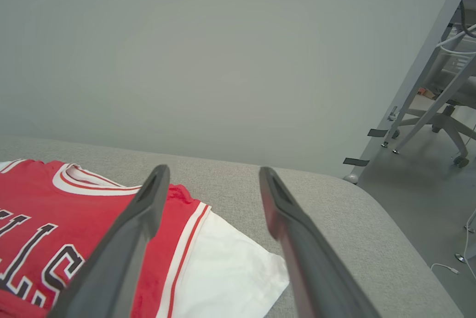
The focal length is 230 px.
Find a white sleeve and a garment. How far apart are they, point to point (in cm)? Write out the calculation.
White sleeve: at (233, 284), depth ≈ 22.5 cm
Garment: at (29, 211), depth ≈ 21.1 cm
Difference across the image ≈ 21.1 cm
Depth difference = 22.5 − 21.1 = 1.4 cm
Total distance = √(difference across the image² + depth difference²) = √(21.1² + 1.4²) = 21.1 cm
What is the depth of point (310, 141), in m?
0.59
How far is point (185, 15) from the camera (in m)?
0.46
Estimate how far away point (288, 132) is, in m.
0.58
